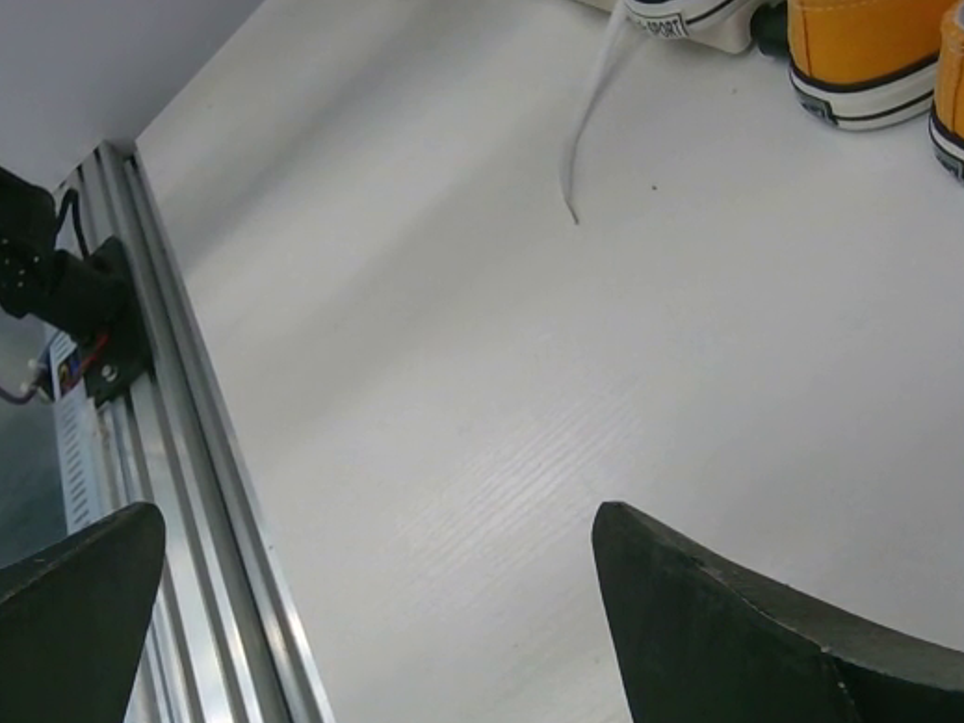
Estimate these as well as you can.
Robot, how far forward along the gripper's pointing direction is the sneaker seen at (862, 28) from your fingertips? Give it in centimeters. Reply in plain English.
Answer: Looking down the gripper's axis, the fingertips are behind the sneaker seen at (862, 28) by 22.4cm.
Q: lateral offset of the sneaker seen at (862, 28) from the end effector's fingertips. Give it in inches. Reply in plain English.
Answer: To be in line with the sneaker seen at (862, 28), the fingertips should slide 7.5in to the right.
